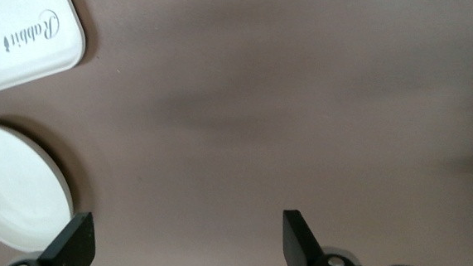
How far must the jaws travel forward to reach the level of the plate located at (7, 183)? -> The plate located at (7, 183): 26.6 cm.
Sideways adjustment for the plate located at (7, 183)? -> 26.4 cm to the left, more or less.
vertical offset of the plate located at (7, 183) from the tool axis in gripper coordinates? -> Move 8.6 cm down.
